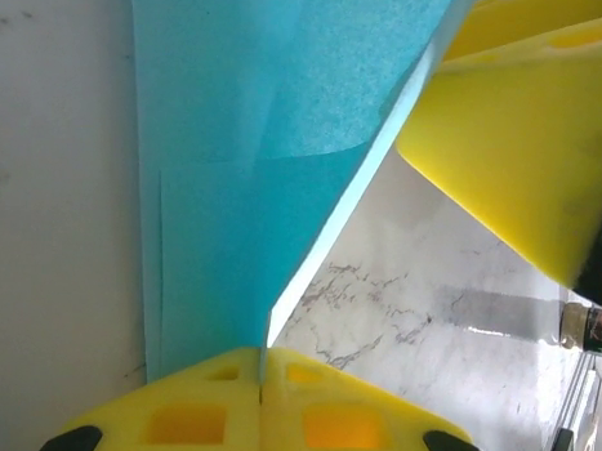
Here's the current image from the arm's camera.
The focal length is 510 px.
Input: Which lies at a shorter distance from the camera: the spot at pixel (456,326) or the spot at pixel (236,204)?
a: the spot at pixel (236,204)
b: the spot at pixel (456,326)
Output: a: the spot at pixel (236,204)
Input: Which sits closer to the camera, the spot at pixel (123,187) or the spot at pixel (378,58), in this frame?
a: the spot at pixel (123,187)
b: the spot at pixel (378,58)
Output: a: the spot at pixel (123,187)
Input: What's the z-distance of the spot at pixel (170,423) from the camera?
a: 7 cm
b: 12 cm
Output: a: 7 cm
Input: What's the range from the camera to the spot at pixel (514,230)?
a: 12 cm
b: 8 cm
Output: b: 8 cm
Input: camera to the spot at pixel (344,384) distance pls
a: 8 cm
b: 20 cm
c: 5 cm
d: 13 cm
Output: a: 8 cm
